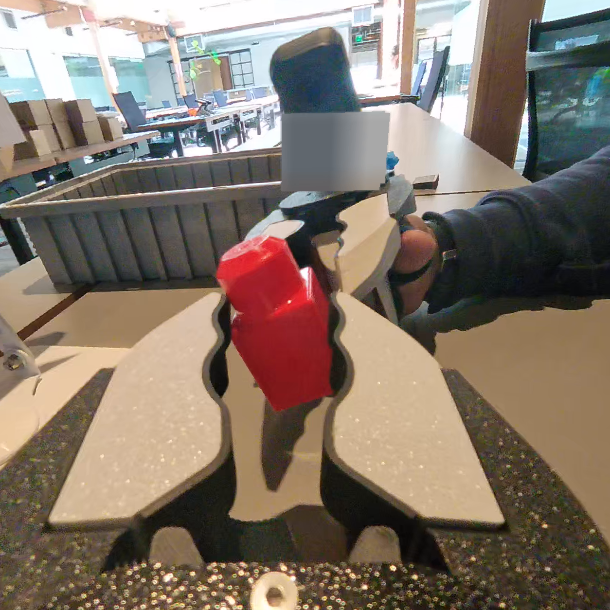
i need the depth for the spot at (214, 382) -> 9.8 cm
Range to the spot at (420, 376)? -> 9.1 cm
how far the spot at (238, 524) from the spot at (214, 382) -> 12.3 cm
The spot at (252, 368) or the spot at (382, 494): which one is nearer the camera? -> the spot at (382, 494)
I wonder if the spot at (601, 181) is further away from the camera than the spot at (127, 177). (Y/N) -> N
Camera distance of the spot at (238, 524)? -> 18.3 cm
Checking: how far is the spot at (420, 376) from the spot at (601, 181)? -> 35.3 cm
